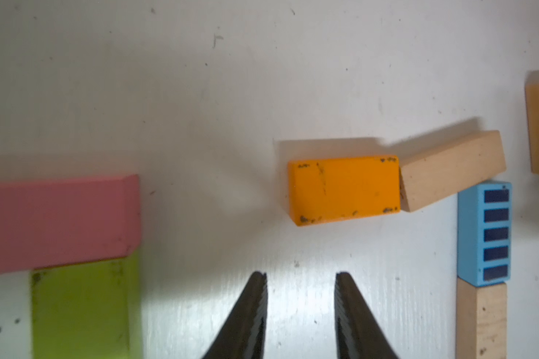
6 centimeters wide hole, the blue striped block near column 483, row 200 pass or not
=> Yes.
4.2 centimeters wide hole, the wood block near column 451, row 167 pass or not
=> Yes.
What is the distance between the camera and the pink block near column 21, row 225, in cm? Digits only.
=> 8.5
